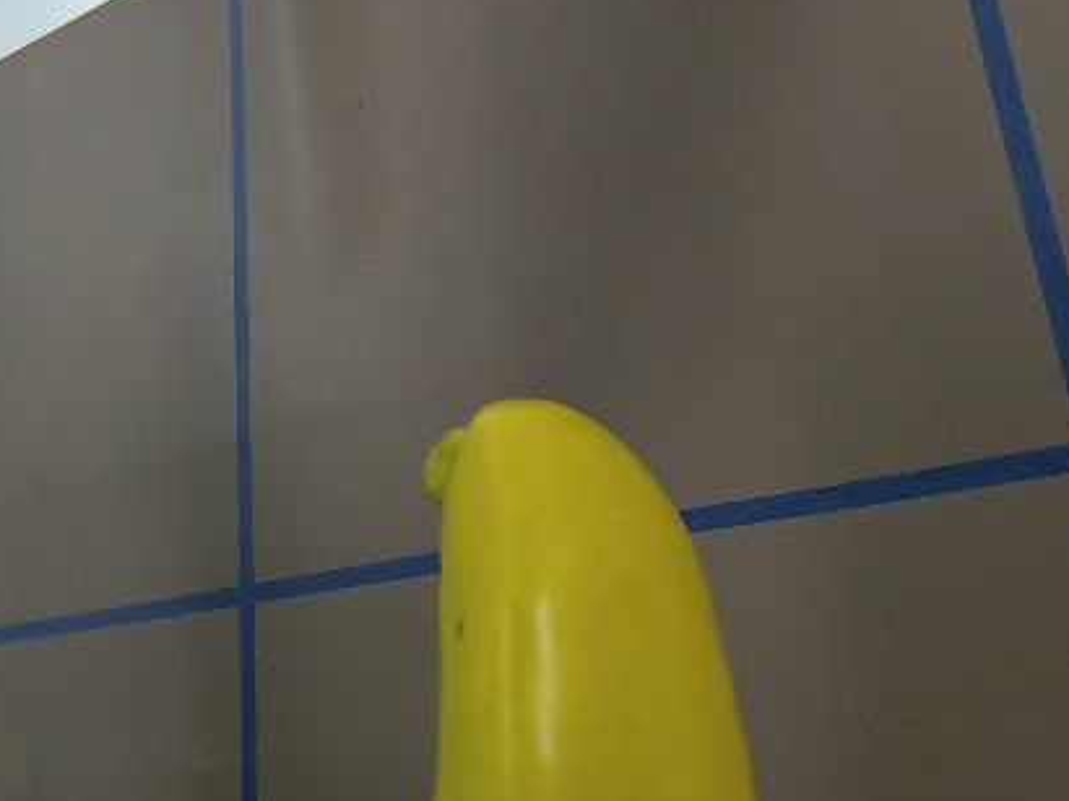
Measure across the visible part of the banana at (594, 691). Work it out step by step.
True size ~ 3.9 cm
Endpoints: (440, 691), (732, 691)
Size in the image = 732 - 440 = 292 px
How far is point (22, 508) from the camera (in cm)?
73.2
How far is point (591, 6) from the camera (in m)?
0.57
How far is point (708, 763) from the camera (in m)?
0.15
